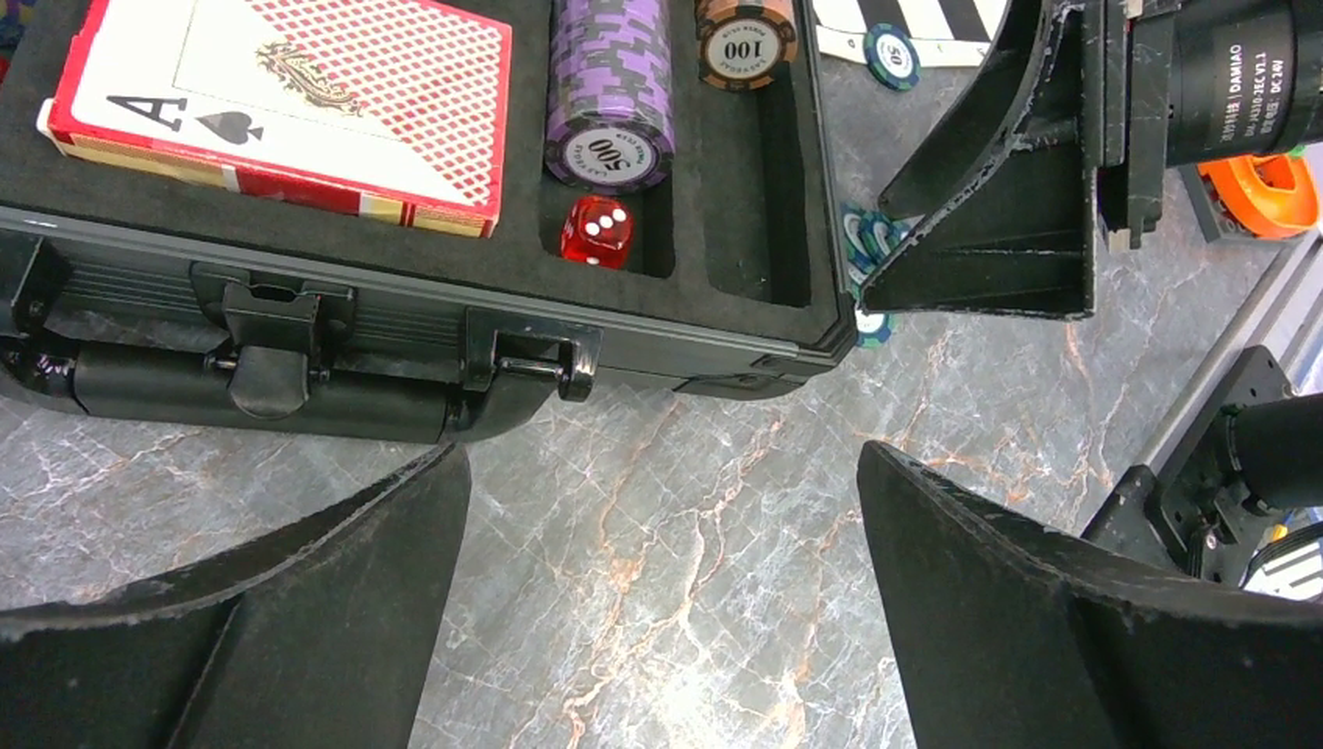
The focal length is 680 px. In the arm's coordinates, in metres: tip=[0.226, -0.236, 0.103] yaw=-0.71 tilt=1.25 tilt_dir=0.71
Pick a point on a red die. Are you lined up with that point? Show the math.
Red die: at (595, 234)
Spot straight below the gripper: (554, 515)
Gap right in the image ~ -0.008 m (measured parallel to the ground, though from here the point appears right of the landing spot)
Gap up in the image ~ 0.072 m
Image right, in the arm's axes = (cos(yaw), sin(yaw)) = (cos(-0.71), sin(-0.71)) = (0.758, -0.652)
Image up, in the arm's axes = (-sin(yaw), cos(yaw)) = (0.652, 0.758)
Move = gap right * image right + gap up * image up = -0.008 * (0.758, -0.652) + 0.072 * (0.652, 0.758) = (0.041, 0.060) m
Target = tip + move = (0.226, -0.236) + (0.041, 0.060) = (0.267, -0.176) m
Distance to move = sqrt(0.041**2 + 0.060**2) = 0.073 m
Lined up (within 0.02 m)? 0.073 >= 0.02, so no
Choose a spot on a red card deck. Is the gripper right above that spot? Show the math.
Red card deck: at (309, 102)
Spot straight below the gripper: (554, 515)
Gap right in the image ~ -0.084 m
Gap up in the image ~ 0.082 m
Image right, in the arm's axes = (cos(yaw), sin(yaw)) = (cos(-0.71), sin(-0.71)) = (0.758, -0.652)
Image up, in the arm's axes = (-sin(yaw), cos(yaw)) = (0.652, 0.758)
Move = gap right * image right + gap up * image up = -0.084 * (0.758, -0.652) + 0.082 * (0.652, 0.758) = (-0.010, 0.117) m
Target = tip + move = (0.226, -0.236) + (-0.010, 0.117) = (0.216, -0.119) m
Distance to move = sqrt((-0.010)**2 + 0.117**2) = 0.117 m
Lined up (within 0.02 m)? 0.117 >= 0.02, so no
